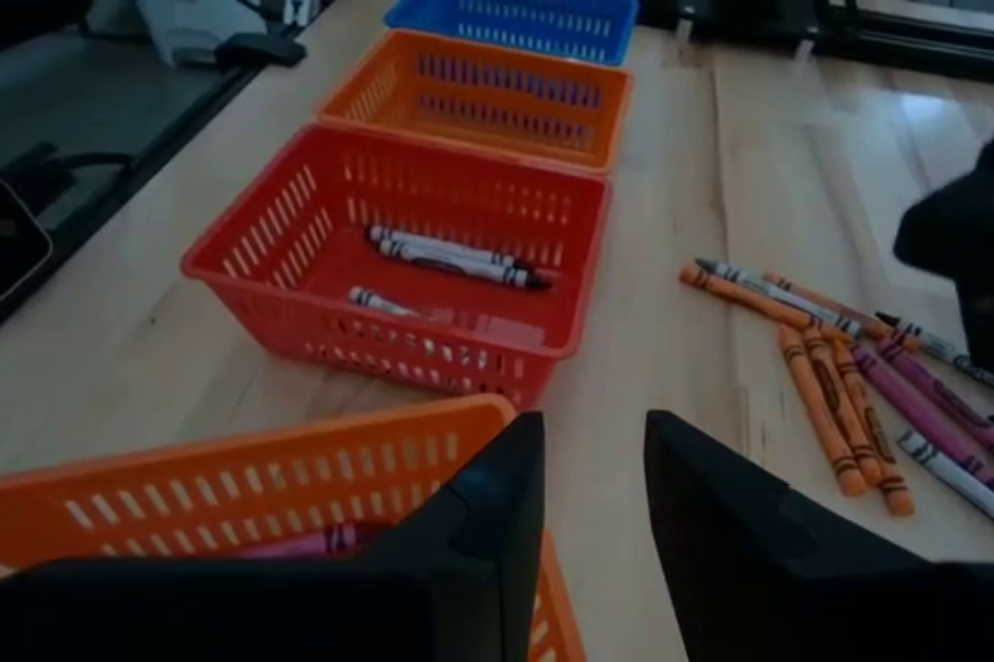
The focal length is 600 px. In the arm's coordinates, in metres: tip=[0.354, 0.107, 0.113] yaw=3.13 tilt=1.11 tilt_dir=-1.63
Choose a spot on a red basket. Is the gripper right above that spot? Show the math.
Red basket: pixel (284, 254)
Spot straight below the gripper: (548, 577)
Gap right in the image ≈ -0.117 m
Gap up in the image ≈ 0.154 m
Image right, in the arm's axes = (cos(yaw), sin(yaw)) = (cos(3.13), sin(3.13)) = (-1.000, 0.012)
Image up, in the arm's axes = (-sin(yaw), cos(yaw)) = (-0.012, -1.000)
Move = gap right × image right + gap up × image up = -0.117 × (-1.000, 0.012) + 0.154 × (-0.012, -1.000) = (0.115, -0.155) m
Goal = tip + move = (0.354, 0.107) + (0.115, -0.155) = (0.469, -0.048) m
Distance to move = √(0.115² + (-0.155)²) = 0.193 m
Lined up (within 0.02 m)? 0.193 ≥ 0.02, so no
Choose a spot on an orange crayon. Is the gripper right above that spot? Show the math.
Orange crayon: pixel (845, 467)
Spot straight below the gripper: (548, 577)
Gap right in the image ≈ 0.132 m
Gap up in the image ≈ 0.070 m
Image right, in the arm's axes = (cos(yaw), sin(yaw)) = (cos(3.13), sin(3.13)) = (-1.000, 0.012)
Image up, in the arm's axes = (-sin(yaw), cos(yaw)) = (-0.012, -1.000)
Move = gap right × image right + gap up × image up = 0.132 × (-1.000, 0.012) + 0.070 × (-0.012, -1.000) = (-0.133, -0.068) m
Goal = tip + move = (0.354, 0.107) + (-0.133, -0.068) = (0.221, 0.039) m
Distance to move = √((-0.133)² + (-0.068)²) = 0.149 m
Lined up (within 0.02 m)? 0.149 ≥ 0.02, so no
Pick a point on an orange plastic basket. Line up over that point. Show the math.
Orange plastic basket: pixel (505, 100)
Spot straight below the gripper: (548, 577)
Gap right in the image ≈ -0.021 m
Gap up in the image ≈ 0.305 m
Image right, in the arm's axes = (cos(yaw), sin(yaw)) = (cos(3.13), sin(3.13)) = (-1.000, 0.012)
Image up, in the arm's axes = (-sin(yaw), cos(yaw)) = (-0.012, -1.000)
Move = gap right × image right + gap up × image up = -0.021 × (-1.000, 0.012) + 0.305 × (-0.012, -1.000) = (0.017, -0.305) m
Goal = tip + move = (0.354, 0.107) + (0.017, -0.305) = (0.371, -0.198) m
Distance to move = √(0.017² + (-0.305)²) = 0.305 m
Lined up to begin with (within 0.02 m)? 0.305 ≥ 0.02, so no
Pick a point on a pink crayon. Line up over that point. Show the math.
Pink crayon: pixel (930, 425)
Spot straight below the gripper: (548, 577)
Gap right in the image ≈ 0.181 m
Gap up in the image ≈ 0.093 m
Image right, in the arm's axes = (cos(yaw), sin(yaw)) = (cos(3.13), sin(3.13)) = (-1.000, 0.012)
Image up, in the arm's axes = (-sin(yaw), cos(yaw)) = (-0.012, -1.000)
Move = gap right × image right + gap up × image up = 0.181 × (-1.000, 0.012) + 0.093 × (-0.012, -1.000) = (-0.182, -0.091) m
Goal = tip + move = (0.354, 0.107) + (-0.182, -0.091) = (0.172, 0.016) m
Distance to move = √((-0.182)² + (-0.091)²) = 0.203 m
Lined up to begin with (within 0.02 m)? 0.203 ≥ 0.02, so no
